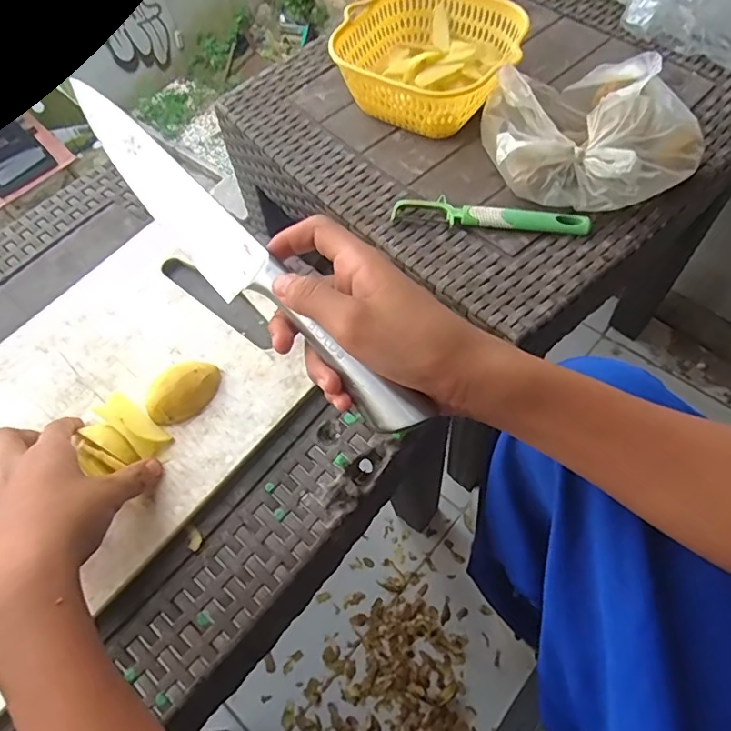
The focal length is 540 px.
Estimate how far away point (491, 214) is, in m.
0.479
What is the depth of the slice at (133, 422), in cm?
39.6
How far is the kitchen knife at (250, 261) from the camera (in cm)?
33.1
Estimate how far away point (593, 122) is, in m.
0.440
